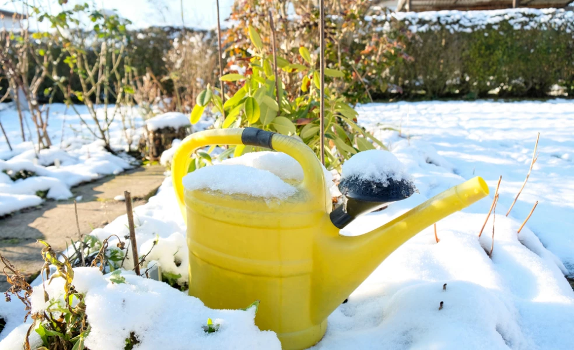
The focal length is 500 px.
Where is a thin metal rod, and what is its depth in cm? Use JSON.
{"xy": [275, 62], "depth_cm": 130.8}
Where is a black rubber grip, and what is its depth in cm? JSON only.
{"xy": [256, 137], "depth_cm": 86.0}
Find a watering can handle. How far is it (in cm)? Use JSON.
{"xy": [256, 140], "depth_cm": 86.1}
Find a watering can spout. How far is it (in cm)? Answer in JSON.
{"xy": [378, 245], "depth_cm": 82.4}
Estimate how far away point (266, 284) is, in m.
0.845
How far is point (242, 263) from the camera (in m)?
0.843
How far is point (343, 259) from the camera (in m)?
0.840
